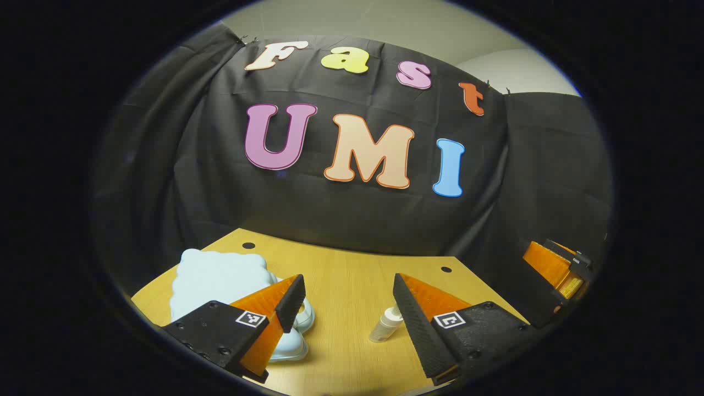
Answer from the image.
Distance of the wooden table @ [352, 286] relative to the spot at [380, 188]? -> 41 centimeters
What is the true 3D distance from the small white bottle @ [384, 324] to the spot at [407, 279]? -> 22 centimeters
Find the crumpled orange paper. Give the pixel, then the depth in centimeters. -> Not in this picture
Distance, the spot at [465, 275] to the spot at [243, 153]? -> 112 centimeters
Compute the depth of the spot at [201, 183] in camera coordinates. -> 63 centimeters
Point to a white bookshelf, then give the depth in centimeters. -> No white bookshelf in this image
